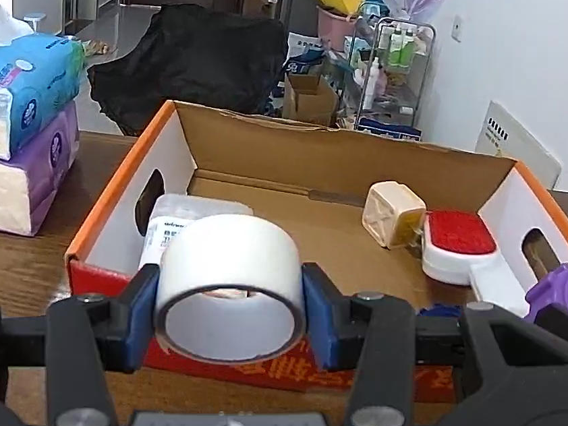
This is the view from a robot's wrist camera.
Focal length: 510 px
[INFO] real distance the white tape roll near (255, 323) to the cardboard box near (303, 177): 0.31 m.
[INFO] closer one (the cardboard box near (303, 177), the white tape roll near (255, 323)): The white tape roll.
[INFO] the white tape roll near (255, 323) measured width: 0.04 m.
